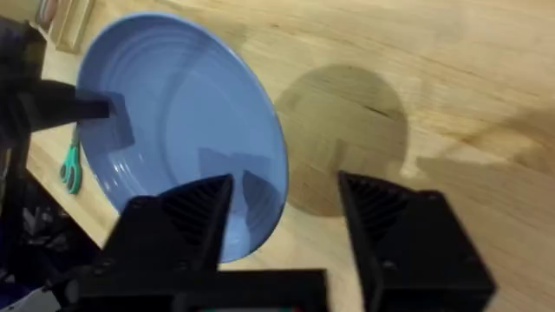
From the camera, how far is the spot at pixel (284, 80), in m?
About 0.409 metres
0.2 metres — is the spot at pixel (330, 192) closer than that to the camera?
No
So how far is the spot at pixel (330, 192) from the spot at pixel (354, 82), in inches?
About 5.1 inches
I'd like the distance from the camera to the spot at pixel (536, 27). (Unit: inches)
About 10.8 inches
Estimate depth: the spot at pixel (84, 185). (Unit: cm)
About 68.2 centimetres
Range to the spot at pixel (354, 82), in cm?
About 35.9 centimetres
